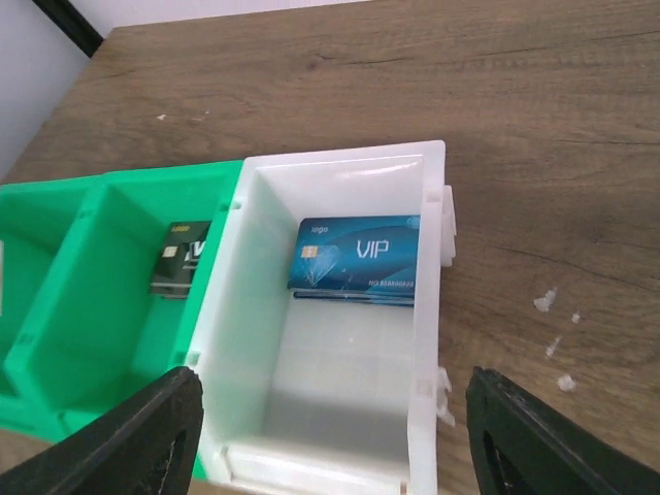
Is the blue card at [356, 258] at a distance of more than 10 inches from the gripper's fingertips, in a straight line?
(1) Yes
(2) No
2
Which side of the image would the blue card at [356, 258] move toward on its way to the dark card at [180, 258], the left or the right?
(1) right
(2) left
2
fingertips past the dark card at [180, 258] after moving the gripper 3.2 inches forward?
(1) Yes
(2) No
2
